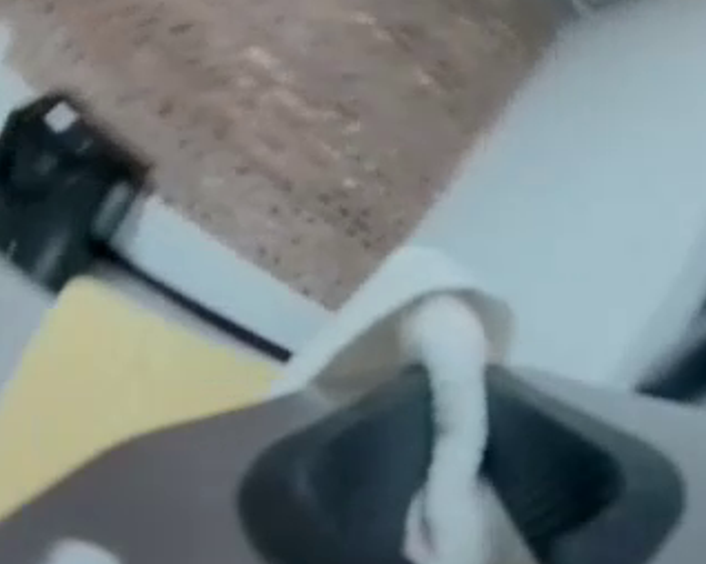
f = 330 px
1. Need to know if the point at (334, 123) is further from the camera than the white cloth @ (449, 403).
yes
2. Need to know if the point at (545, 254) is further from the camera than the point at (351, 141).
no
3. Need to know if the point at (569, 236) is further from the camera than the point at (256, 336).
no
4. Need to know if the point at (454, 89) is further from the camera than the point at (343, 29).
yes
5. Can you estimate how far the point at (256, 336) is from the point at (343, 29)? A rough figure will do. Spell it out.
one hundred forty-six centimetres
